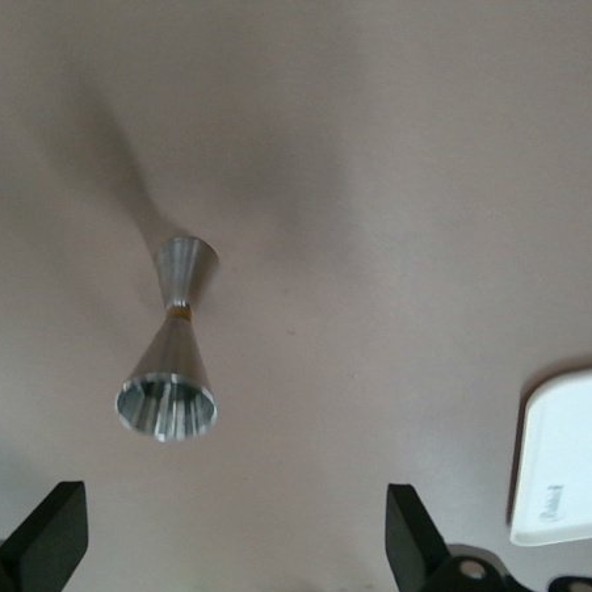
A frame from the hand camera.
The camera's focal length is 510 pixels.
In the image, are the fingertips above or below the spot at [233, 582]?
above

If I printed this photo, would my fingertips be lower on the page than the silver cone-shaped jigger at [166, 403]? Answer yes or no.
yes

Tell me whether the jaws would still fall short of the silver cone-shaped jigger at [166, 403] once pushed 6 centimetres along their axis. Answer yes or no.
yes

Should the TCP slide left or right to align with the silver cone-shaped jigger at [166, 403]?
left

